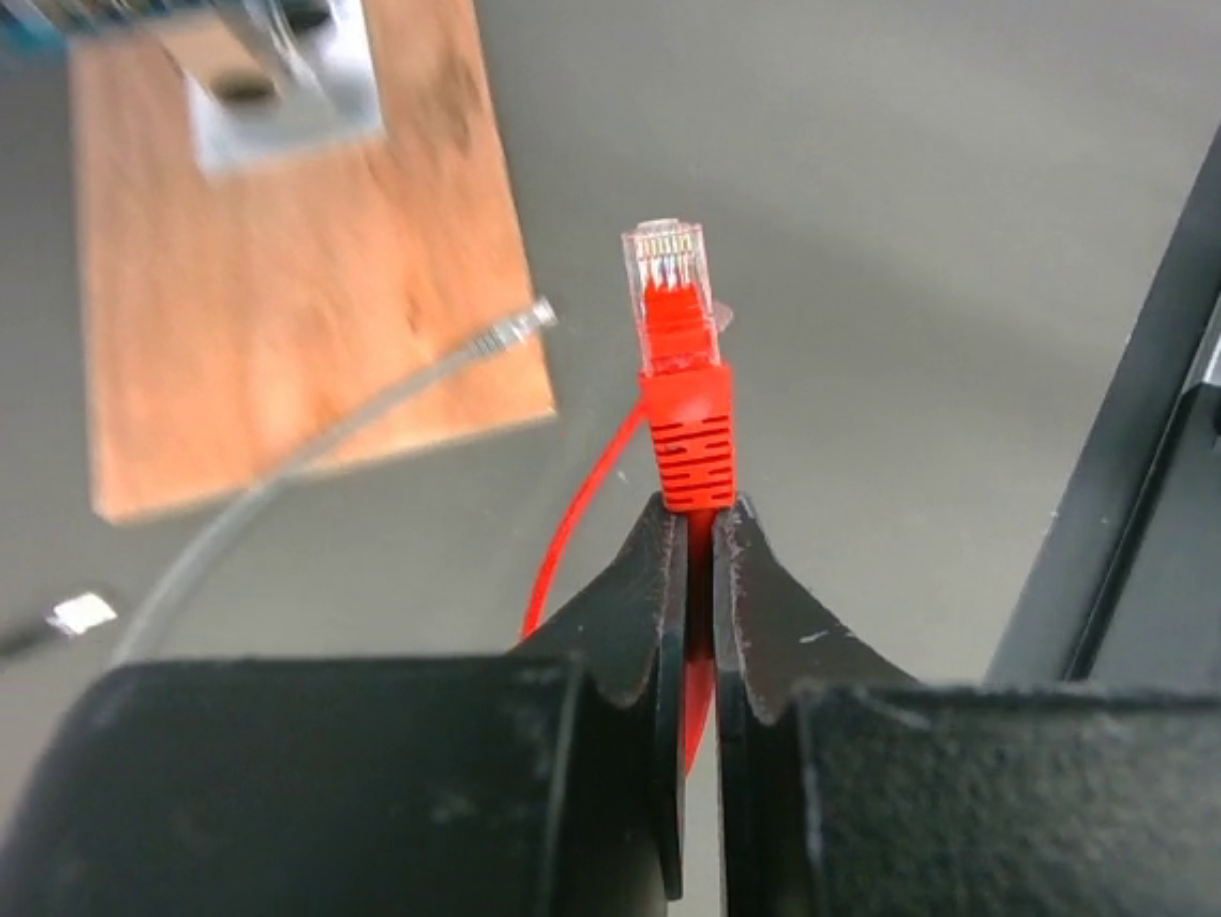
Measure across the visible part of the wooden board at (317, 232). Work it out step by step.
Actual span ≈ 22.4 cm
Edges: (85, 281), (511, 192)
Apparent span = √((511 - 85)² + (281 - 192)²) = 435 px
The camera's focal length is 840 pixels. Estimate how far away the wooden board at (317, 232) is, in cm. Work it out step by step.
Depth = focal length · actual span / apparent span = 840 · 22.4 / 435 = 43.3 cm
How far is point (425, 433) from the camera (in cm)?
40.4
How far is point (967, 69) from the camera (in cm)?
46.5
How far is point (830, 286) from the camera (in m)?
0.432
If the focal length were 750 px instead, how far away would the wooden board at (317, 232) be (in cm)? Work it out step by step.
Depth = focal length · actual span / apparent span = 750 · 22.4 / 435 = 38.6 cm
